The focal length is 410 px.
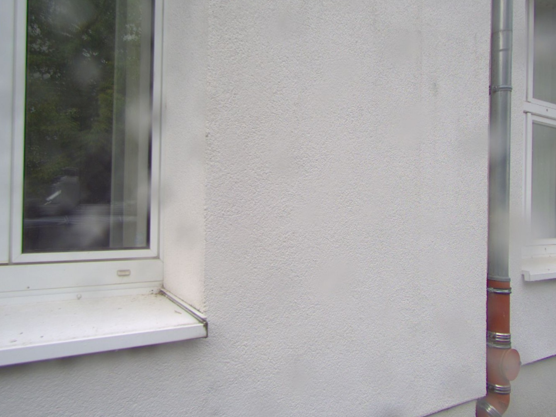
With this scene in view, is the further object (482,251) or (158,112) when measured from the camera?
(482,251)

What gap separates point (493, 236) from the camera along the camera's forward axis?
2.32 m

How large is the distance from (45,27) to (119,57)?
574 mm

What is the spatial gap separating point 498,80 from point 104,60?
6.64 feet

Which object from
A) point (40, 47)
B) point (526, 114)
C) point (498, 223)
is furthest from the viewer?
point (526, 114)

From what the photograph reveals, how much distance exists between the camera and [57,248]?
5.23 meters

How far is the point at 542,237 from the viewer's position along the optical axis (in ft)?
12.7

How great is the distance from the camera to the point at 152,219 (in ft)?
4.74

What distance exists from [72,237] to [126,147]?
13.1ft

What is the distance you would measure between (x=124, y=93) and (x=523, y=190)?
12.3 feet

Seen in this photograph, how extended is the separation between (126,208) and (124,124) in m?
0.41

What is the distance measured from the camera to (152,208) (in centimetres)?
144

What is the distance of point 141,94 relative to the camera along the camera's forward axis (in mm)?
1676

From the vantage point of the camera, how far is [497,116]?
2.33 meters

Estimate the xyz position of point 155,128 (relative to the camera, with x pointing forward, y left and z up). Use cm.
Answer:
(165, 51, 32)

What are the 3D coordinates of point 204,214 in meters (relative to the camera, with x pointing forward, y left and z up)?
(1.38, 0.26, -0.02)

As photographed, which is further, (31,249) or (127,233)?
(31,249)

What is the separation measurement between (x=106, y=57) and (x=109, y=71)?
2.6 inches

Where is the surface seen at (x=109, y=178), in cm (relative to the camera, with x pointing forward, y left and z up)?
(207, 88, 15)

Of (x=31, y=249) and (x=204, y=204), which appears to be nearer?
(x=204, y=204)

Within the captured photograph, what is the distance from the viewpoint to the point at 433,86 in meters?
1.98

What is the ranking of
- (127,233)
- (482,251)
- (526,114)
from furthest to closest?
1. (526,114)
2. (482,251)
3. (127,233)

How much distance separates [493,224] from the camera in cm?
232
